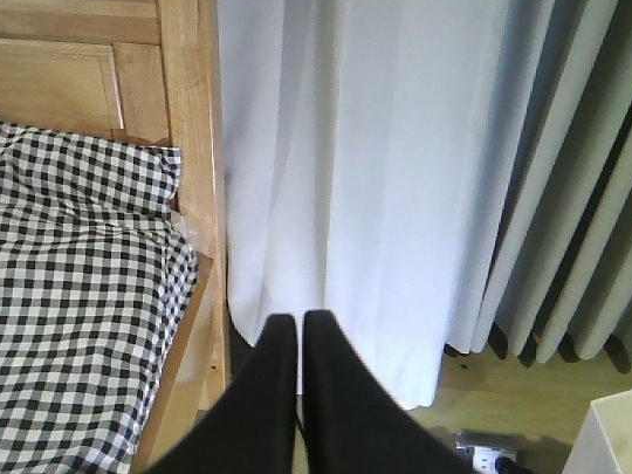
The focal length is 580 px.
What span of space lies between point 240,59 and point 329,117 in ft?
0.56

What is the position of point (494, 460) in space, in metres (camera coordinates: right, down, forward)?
(0.336, 0.421, 1.138)

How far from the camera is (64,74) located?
2.575 ft

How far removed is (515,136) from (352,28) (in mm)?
376

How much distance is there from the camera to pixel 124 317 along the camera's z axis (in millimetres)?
665

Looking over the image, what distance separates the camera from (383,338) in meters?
1.10

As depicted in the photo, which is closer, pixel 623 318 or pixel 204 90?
pixel 204 90

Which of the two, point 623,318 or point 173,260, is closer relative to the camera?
point 173,260

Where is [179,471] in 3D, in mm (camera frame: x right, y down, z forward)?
(-15, 26, 67)

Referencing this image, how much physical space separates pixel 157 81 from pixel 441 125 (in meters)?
0.43

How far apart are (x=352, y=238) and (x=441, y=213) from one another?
15.3 cm

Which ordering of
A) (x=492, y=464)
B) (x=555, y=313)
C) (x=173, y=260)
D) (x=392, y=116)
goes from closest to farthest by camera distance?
(x=173, y=260), (x=392, y=116), (x=492, y=464), (x=555, y=313)

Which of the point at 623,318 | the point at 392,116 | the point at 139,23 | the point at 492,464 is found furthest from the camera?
the point at 623,318

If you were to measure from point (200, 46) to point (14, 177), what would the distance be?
12.18 inches

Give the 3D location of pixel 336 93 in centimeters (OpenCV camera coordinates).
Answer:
(2.9, -20.6, 82.1)

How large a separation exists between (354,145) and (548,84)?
1.185 ft

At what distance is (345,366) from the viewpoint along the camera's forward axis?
95 mm

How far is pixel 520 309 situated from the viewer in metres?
1.28

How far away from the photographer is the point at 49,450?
539 mm

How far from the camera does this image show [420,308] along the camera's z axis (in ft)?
3.49

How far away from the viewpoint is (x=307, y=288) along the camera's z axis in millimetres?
1026

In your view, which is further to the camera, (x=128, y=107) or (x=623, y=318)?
(x=623, y=318)

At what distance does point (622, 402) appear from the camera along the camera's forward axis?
70.9 centimetres
